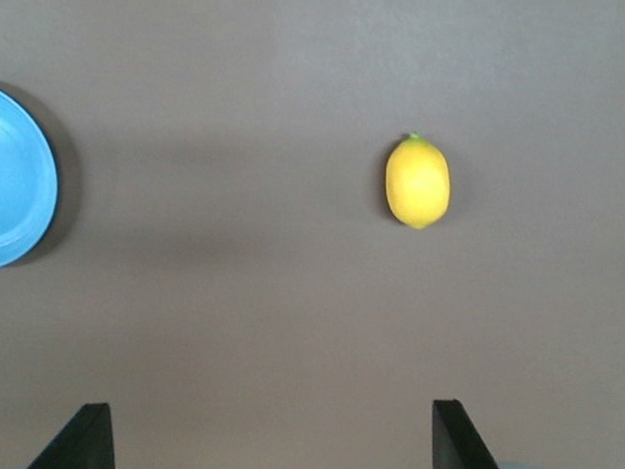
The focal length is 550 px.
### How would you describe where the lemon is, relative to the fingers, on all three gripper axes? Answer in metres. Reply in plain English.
To touch the lemon, the robot must shift its gripper 0.113 m to the right, 0.061 m up and 0.349 m forward.

